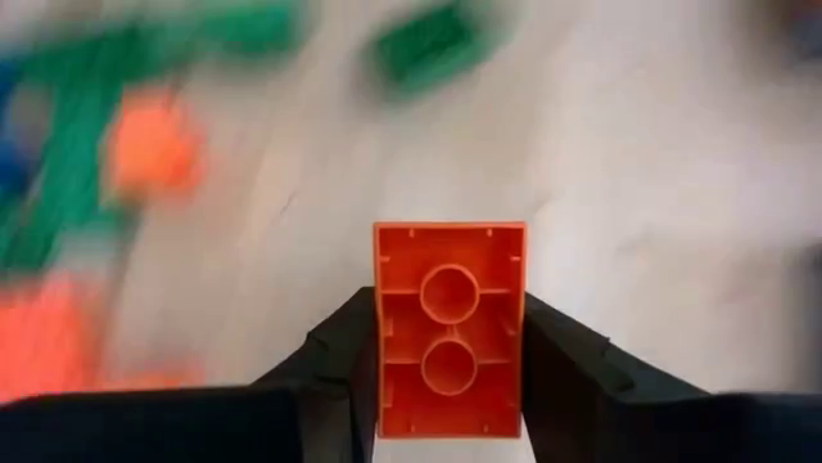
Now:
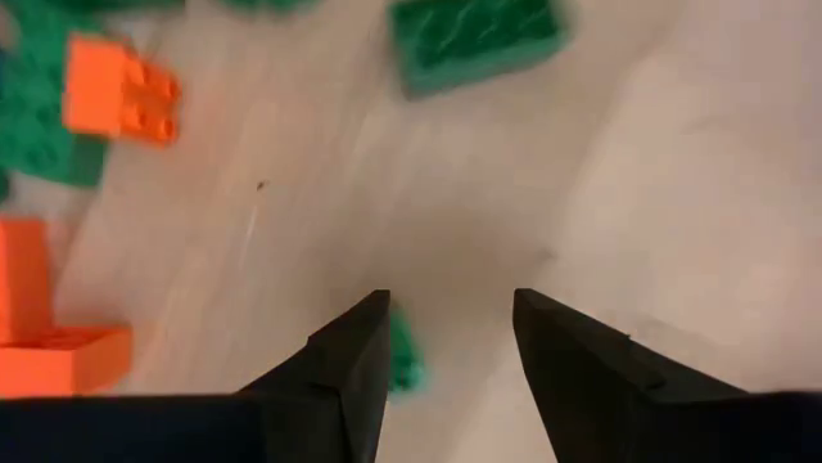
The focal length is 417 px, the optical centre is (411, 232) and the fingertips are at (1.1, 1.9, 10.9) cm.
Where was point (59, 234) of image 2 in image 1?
[106, 292]
